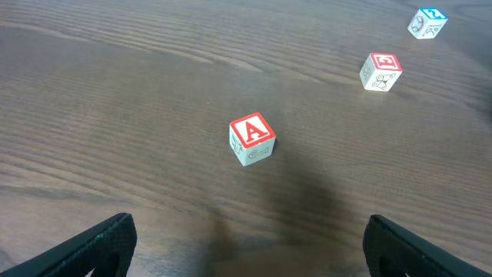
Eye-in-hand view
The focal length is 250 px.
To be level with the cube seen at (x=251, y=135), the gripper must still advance 5 inches.
